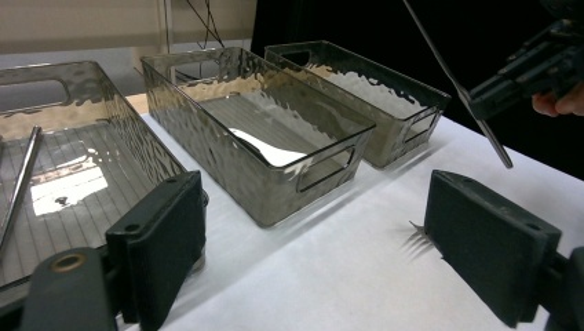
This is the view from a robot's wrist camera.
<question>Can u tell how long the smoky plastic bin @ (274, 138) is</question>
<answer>Measured end to end, the smoky plastic bin @ (274, 138) is approximately 270 millimetres.</answer>
